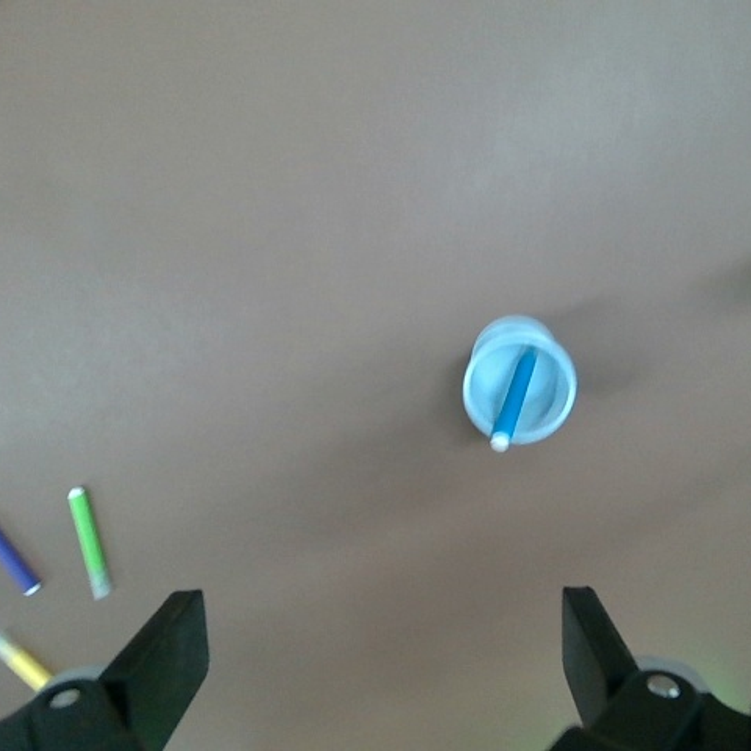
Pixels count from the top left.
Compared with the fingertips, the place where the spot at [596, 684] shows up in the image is lower.
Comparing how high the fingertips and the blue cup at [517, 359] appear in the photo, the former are lower.
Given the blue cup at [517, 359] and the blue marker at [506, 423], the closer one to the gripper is the blue marker.
